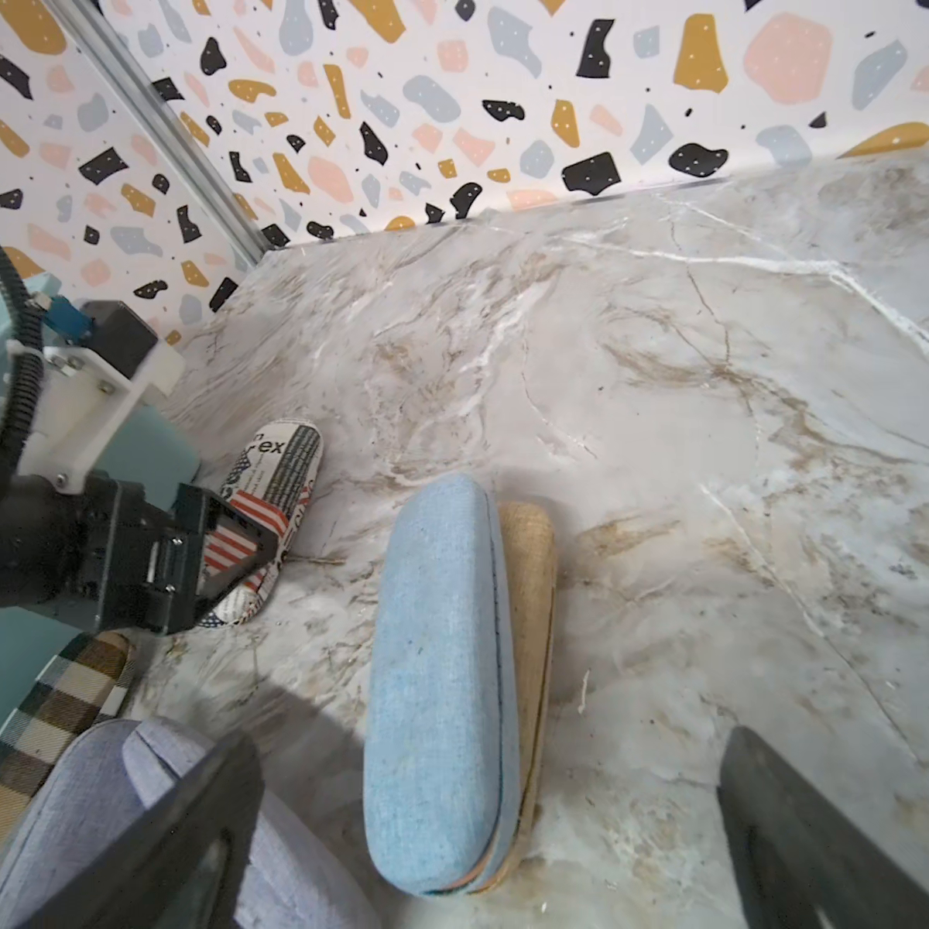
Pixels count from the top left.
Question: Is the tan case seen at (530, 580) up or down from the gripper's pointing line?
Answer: Down

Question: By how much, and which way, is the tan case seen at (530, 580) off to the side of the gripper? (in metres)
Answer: Right by 0.017 metres

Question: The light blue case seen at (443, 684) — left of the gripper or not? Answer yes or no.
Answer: Yes

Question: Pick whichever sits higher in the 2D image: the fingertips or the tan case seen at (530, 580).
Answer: The tan case seen at (530, 580)

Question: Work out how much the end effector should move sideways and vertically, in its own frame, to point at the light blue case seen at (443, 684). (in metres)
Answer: Left by 0.019 metres and down by 0.070 metres

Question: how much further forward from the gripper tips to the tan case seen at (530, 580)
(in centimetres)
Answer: 13.6 centimetres

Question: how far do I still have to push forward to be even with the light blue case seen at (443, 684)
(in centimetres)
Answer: 7.8 centimetres

